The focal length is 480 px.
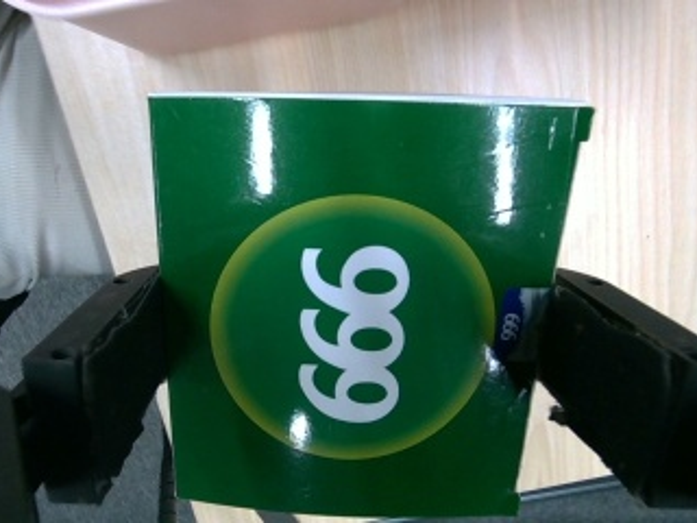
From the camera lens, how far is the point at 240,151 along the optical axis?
7.9cm

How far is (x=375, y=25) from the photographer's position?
0.833 ft

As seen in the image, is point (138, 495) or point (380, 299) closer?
point (380, 299)

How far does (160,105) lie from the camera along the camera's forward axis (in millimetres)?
77

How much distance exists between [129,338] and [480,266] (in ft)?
0.199

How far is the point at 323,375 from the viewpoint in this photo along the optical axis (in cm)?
9.0

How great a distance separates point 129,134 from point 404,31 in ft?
0.523

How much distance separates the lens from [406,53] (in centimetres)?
26.0

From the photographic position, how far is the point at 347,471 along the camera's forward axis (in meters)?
0.095

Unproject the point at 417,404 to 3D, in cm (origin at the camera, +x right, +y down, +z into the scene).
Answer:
(1.3, 2.7, 9.2)

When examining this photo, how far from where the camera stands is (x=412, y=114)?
0.256ft

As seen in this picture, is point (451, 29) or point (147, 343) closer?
point (147, 343)

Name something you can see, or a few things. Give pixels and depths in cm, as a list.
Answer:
- green box (356, 219): 8.2 cm

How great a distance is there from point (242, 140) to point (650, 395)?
0.072 m

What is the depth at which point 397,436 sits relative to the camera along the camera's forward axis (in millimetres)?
94

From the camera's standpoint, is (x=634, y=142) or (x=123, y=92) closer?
(x=123, y=92)

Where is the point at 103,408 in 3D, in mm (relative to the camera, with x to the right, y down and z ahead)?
(-36, 21, 66)

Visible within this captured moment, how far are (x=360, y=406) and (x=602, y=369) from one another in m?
0.041
